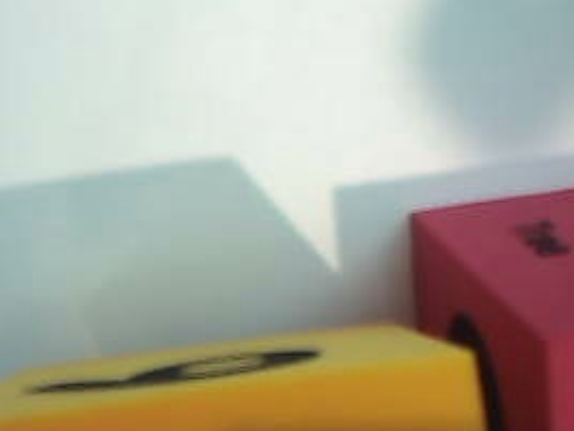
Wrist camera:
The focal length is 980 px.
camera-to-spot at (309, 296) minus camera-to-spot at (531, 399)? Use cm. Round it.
4
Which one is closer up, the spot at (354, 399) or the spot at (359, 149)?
spot at (354, 399)
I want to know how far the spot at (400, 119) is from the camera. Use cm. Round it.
14
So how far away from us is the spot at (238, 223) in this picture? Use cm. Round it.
14
